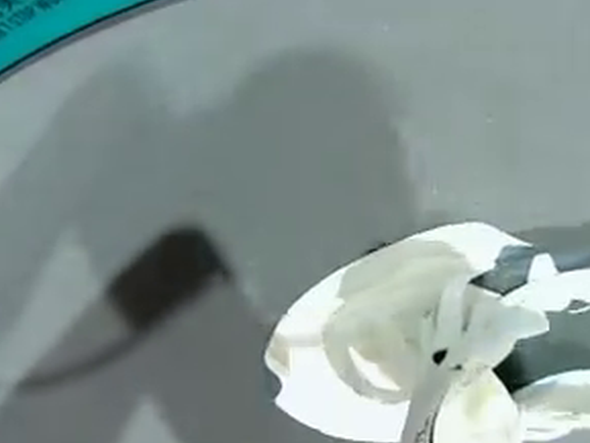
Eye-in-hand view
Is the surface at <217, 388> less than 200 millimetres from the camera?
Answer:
no
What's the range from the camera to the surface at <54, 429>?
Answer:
~305 millimetres
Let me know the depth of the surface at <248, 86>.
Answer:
~275 millimetres
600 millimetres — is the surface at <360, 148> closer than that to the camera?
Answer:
yes
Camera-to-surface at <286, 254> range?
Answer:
~263 millimetres
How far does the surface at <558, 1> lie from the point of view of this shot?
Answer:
~232 millimetres
